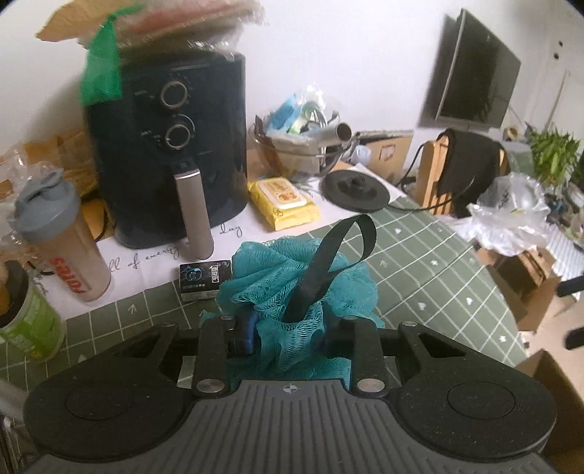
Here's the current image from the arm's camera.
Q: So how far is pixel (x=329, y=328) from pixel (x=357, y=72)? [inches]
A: Roughly 36.2 inches
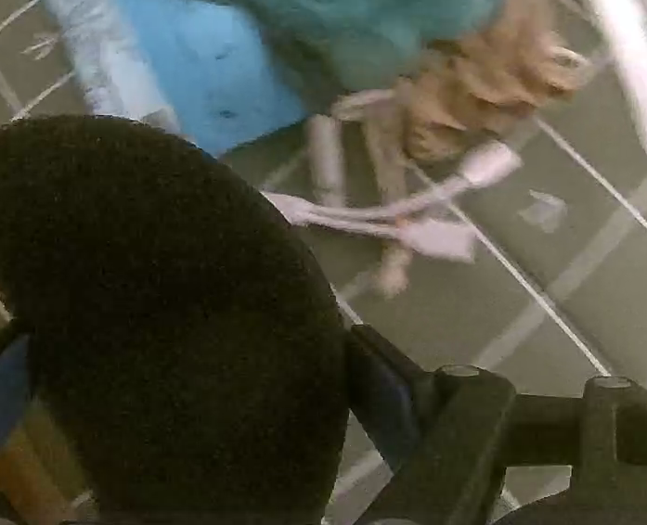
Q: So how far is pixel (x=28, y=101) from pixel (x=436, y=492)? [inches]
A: Roughly 10.0 inches
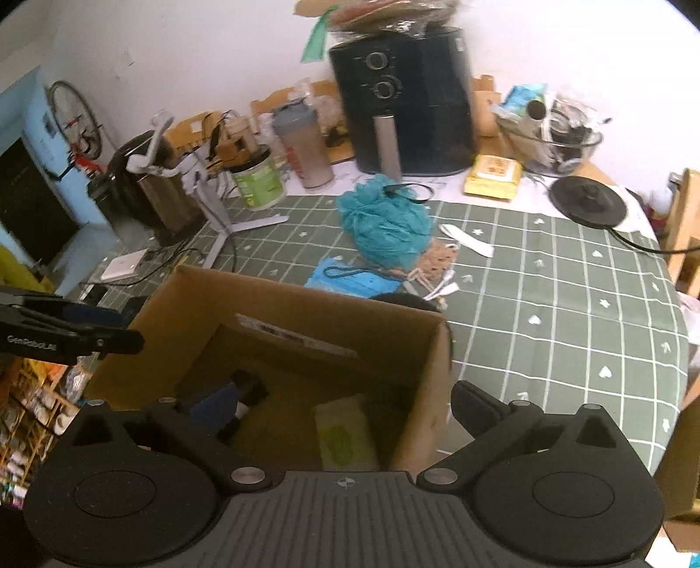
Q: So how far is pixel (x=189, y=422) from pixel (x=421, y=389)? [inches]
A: Roughly 4.5 inches
